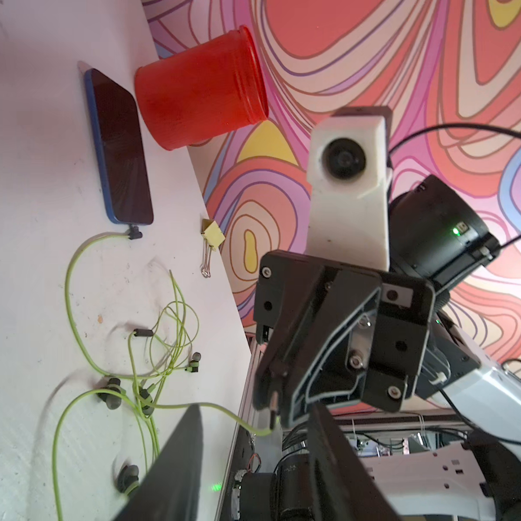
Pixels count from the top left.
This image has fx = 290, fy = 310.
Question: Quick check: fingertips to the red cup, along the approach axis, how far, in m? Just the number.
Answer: 0.346

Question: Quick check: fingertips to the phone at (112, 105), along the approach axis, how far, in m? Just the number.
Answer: 0.282

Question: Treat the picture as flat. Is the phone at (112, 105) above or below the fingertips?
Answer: above

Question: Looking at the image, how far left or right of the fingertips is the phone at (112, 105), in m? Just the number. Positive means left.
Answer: +0.151

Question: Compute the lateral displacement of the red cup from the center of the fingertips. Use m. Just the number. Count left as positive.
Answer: +0.065

